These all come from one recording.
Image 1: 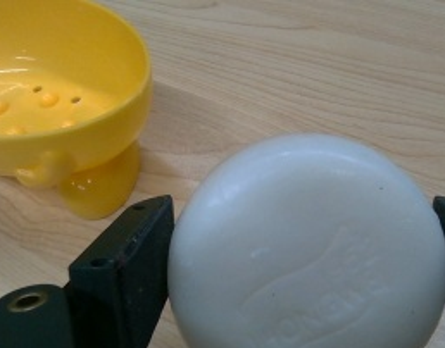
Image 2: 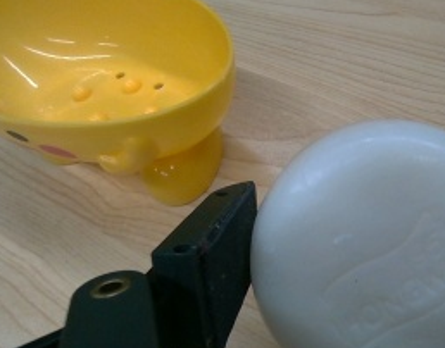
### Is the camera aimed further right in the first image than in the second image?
Yes

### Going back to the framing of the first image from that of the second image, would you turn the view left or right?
Right

